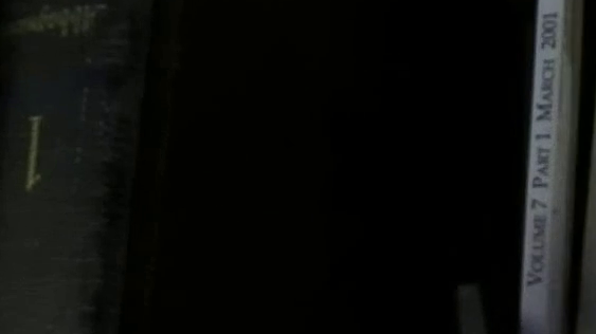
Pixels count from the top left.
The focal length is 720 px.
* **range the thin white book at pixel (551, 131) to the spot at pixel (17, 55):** 11 centimetres
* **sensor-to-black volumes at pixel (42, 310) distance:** 15 centimetres
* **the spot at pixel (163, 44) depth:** 16 centimetres
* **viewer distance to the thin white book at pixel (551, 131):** 15 centimetres
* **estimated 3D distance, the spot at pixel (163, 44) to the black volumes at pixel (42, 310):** 6 centimetres
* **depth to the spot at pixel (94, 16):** 16 centimetres
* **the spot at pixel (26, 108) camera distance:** 17 centimetres
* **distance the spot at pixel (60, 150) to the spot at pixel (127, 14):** 3 centimetres
